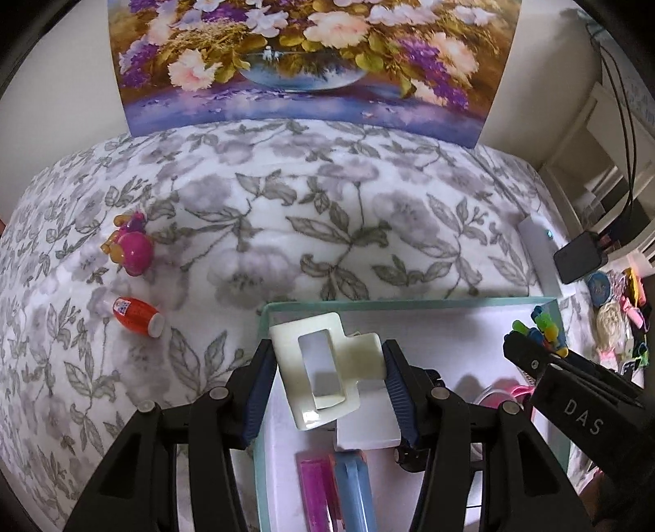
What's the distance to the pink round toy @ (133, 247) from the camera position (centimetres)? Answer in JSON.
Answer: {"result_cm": 17.1}
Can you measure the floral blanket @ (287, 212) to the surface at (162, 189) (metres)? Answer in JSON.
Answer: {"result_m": 0.162}
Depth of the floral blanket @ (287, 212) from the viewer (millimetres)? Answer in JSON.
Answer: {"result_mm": 231}
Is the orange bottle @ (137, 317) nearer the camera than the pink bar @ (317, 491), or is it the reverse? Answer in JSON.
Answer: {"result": "pink bar"}
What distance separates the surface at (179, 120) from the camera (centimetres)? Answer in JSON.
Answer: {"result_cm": 28.5}
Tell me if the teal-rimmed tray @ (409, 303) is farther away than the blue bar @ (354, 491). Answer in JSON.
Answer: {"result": true}
